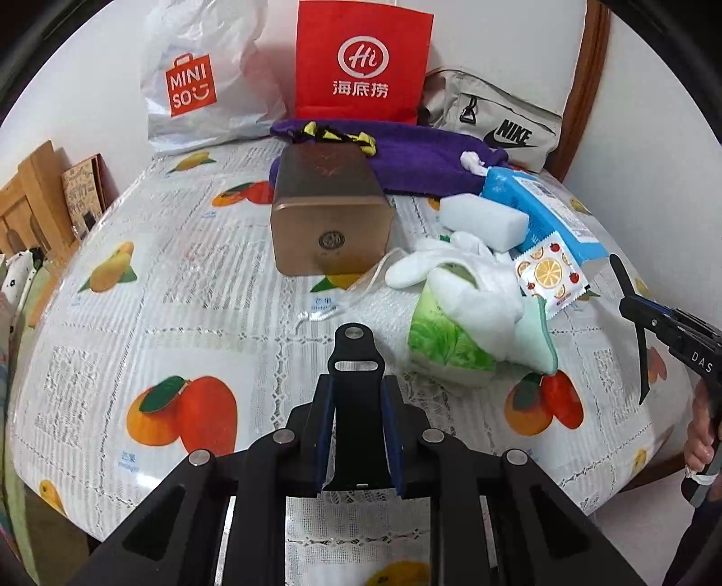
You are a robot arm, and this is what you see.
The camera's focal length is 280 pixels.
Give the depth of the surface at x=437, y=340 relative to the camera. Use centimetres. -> 14.9
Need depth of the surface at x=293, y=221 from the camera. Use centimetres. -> 16.7
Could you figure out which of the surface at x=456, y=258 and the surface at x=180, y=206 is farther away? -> surface at x=180, y=206
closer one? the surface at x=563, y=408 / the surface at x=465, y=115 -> surface at x=563, y=408
